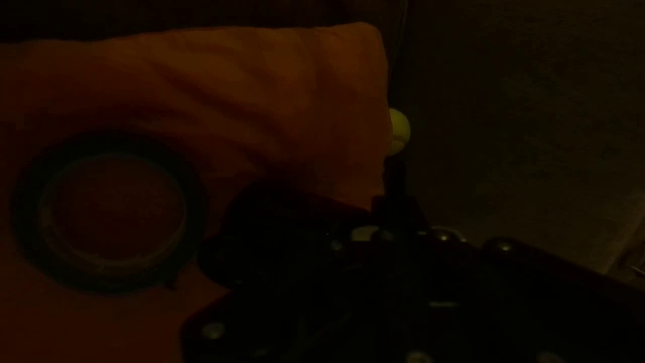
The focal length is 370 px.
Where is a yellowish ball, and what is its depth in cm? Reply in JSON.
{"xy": [399, 120], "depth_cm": 43.6}
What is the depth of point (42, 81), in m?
0.226
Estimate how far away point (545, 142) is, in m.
0.377
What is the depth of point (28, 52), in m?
0.230
